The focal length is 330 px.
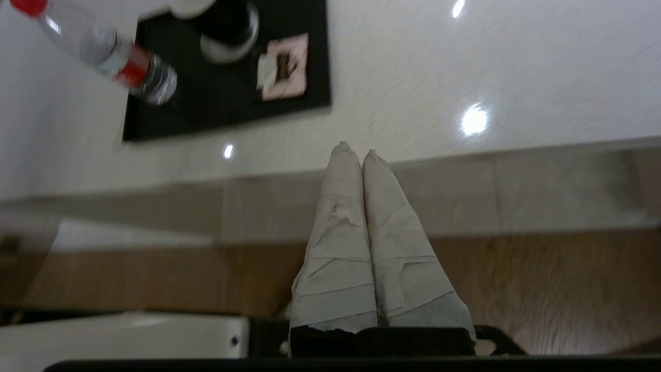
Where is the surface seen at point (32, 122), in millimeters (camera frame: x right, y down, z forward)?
(-553, -119, 611)

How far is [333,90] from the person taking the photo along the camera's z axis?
446mm

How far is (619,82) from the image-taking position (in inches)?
13.80

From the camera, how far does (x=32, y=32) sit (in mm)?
674

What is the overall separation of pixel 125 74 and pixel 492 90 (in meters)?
0.481

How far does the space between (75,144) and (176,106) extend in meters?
0.209

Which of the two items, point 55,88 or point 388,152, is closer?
point 388,152

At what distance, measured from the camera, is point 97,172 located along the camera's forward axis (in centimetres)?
53.7

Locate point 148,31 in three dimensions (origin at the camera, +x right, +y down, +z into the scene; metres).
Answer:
(-0.320, -0.272, 0.577)

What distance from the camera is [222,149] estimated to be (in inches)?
18.75

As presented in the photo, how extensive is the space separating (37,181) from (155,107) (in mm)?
258

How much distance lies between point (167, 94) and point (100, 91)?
0.518ft

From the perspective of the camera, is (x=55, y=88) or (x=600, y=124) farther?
(x=55, y=88)

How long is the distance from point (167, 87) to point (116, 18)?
0.242m

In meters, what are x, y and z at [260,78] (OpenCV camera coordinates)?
(-0.101, -0.154, 0.472)

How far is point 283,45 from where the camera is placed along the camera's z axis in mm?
472

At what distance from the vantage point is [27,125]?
24.09 inches

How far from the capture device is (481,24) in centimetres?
40.8

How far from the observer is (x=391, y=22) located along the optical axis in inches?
17.43

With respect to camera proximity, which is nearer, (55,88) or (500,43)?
(500,43)

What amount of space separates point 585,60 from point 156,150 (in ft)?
1.890
